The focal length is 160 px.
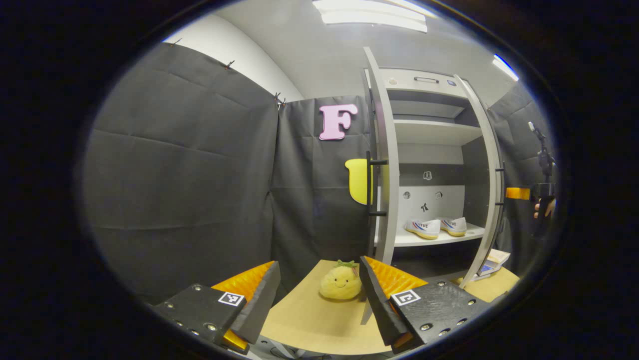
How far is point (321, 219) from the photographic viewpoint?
3.647 feet

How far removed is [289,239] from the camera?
3.618ft

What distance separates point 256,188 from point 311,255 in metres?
0.685

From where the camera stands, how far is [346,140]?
1136 mm

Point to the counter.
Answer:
[309,320]

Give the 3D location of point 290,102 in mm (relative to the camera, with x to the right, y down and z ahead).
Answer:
(-265, -850, 1300)

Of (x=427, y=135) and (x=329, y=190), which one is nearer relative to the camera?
(x=427, y=135)

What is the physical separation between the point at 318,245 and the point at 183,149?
43.67 inches

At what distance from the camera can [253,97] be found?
39.66 inches

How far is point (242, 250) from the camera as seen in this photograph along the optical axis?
825mm

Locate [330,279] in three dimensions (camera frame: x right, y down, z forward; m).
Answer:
(0.052, 0.501, 0.603)

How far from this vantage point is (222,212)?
75.2cm

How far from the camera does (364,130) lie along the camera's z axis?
1.109 meters

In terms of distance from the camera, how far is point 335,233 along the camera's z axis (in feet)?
3.541

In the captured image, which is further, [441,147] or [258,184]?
[258,184]

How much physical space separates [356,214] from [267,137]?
3.042ft

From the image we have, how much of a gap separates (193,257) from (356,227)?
1019 mm

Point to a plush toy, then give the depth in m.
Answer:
[341, 282], 0.581 m
